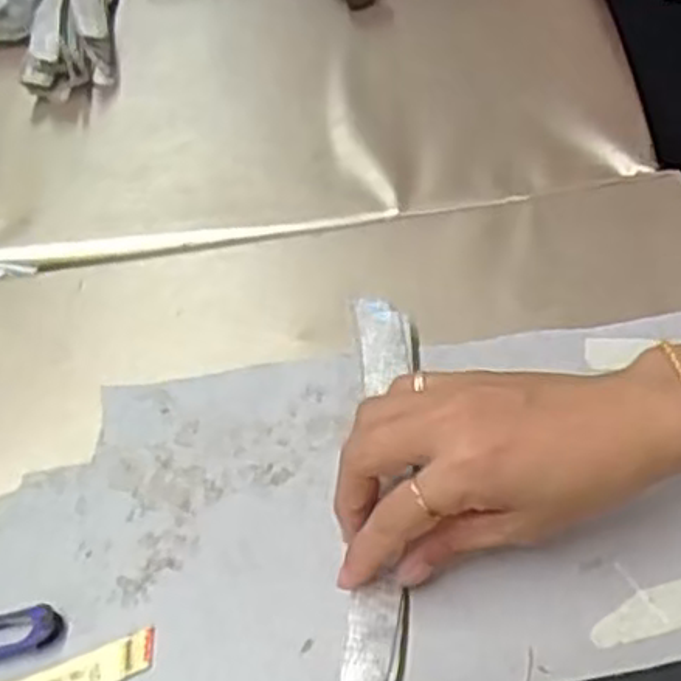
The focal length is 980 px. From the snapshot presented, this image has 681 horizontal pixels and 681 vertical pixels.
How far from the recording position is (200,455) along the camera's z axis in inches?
18.43

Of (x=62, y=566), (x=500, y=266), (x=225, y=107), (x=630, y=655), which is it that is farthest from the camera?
(x=225, y=107)

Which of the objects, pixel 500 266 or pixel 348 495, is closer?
pixel 348 495

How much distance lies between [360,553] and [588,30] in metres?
0.433

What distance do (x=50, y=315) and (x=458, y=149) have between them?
25.2cm

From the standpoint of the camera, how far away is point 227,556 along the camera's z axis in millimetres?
435

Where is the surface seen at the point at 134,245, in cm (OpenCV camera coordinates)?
(-12.0, -5.4, 58.3)

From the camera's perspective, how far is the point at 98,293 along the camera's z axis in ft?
1.794

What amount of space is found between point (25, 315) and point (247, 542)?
0.195m

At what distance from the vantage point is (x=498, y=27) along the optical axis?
65.3 centimetres

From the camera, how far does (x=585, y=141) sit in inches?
23.17

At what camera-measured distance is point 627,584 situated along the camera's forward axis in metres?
0.401

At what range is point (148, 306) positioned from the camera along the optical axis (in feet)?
1.764

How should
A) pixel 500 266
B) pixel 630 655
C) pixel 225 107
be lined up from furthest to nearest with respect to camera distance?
pixel 225 107, pixel 500 266, pixel 630 655

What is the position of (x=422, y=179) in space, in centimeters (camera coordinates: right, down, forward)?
(4.9, -9.4, 57.9)

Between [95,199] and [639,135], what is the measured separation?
32.9 cm

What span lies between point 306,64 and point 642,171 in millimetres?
237

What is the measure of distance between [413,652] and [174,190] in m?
0.330

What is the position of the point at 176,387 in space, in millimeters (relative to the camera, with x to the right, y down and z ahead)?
(-82, 24, 497)

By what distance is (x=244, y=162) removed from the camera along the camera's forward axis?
24.21 inches

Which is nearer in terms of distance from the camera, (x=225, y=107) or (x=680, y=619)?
(x=680, y=619)

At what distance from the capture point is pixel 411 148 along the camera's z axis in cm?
59.6

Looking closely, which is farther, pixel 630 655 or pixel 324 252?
pixel 324 252
